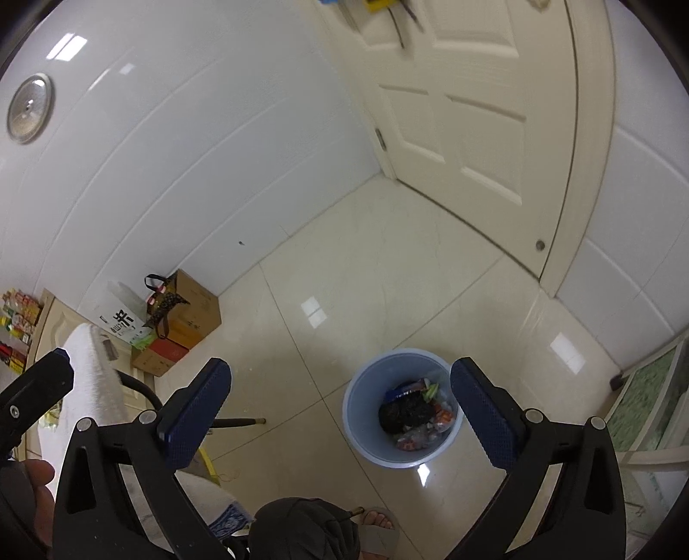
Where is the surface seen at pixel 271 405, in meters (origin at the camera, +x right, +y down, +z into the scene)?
(-0.232, 0.431, 0.843)

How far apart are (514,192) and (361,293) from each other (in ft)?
2.04

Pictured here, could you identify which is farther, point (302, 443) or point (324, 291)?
point (324, 291)

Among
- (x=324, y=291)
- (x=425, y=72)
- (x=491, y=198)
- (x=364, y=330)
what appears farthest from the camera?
(x=324, y=291)

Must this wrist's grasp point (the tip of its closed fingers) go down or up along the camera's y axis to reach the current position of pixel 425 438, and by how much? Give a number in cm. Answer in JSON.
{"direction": "down", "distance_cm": 34.3}

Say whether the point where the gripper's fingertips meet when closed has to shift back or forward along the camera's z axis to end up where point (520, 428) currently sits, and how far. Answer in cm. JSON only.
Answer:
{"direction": "back", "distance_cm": 6.8}

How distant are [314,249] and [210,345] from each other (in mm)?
656

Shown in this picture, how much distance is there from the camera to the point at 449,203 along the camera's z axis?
3.111 feet

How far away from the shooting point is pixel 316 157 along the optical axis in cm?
108.2

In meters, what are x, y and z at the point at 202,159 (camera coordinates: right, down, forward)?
(-0.525, -0.483, 0.855)

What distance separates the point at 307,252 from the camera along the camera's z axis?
1.17 m

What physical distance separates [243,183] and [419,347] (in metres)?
0.92

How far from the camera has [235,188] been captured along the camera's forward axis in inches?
39.53

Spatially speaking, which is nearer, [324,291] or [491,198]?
[491,198]

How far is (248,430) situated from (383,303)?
67.5cm

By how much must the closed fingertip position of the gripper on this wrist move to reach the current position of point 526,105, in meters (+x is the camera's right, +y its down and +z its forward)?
(0.391, -0.403, 0.215)

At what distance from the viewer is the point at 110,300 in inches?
34.84

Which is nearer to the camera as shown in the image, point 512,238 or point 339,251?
point 512,238

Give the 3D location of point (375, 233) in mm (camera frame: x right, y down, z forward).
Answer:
(161, -204, 1077)

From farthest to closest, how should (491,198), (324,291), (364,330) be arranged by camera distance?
(324,291) > (364,330) > (491,198)

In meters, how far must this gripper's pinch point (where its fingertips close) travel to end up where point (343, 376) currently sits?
0.73

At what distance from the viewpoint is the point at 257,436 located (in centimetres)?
78.9

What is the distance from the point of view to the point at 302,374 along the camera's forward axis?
86.8 centimetres

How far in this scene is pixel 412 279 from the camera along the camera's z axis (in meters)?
0.91

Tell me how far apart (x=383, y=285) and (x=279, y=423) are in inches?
23.99

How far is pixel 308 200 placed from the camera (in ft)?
3.97

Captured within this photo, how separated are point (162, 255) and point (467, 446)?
135.7cm
